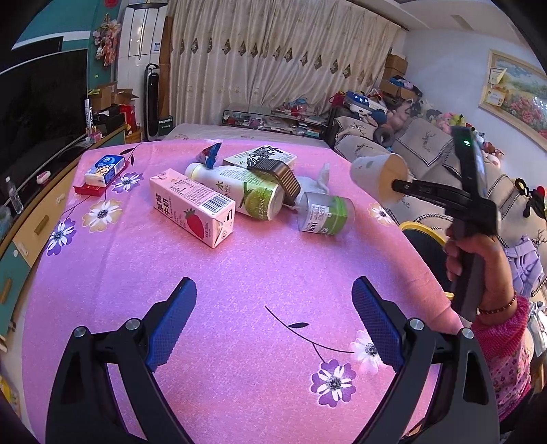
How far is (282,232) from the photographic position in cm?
28.5

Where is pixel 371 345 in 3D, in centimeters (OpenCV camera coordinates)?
(10.6, 12.8, 17.9)

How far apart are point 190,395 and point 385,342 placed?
0.15m

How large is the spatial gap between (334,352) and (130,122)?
2.47 metres

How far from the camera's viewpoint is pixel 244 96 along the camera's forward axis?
2423 mm

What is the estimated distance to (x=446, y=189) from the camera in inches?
6.46

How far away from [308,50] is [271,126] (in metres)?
1.20

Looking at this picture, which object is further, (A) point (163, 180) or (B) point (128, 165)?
(B) point (128, 165)

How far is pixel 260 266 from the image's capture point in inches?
9.31

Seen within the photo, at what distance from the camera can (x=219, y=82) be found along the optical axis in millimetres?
2210

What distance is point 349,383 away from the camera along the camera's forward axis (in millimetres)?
148

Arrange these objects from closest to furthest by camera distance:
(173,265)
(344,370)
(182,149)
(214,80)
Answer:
(344,370) → (173,265) → (182,149) → (214,80)

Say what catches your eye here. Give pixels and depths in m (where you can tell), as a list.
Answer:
- TV (38,113)
- black-and-white carton (263,155)
- blue wrapper (209,154): 0.292 m
- pink strawberry milk carton (195,208): 0.217 m
- pink flowered cloth (239,273): 0.224 m
- brown plastic box (277,178): 0.258 m

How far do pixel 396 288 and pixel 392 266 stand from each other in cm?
4.0

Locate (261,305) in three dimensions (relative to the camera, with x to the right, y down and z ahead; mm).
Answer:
(-11, 80, 201)

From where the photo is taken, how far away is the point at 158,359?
0.201 ft

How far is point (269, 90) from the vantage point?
2404 millimetres

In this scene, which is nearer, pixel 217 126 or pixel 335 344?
pixel 335 344
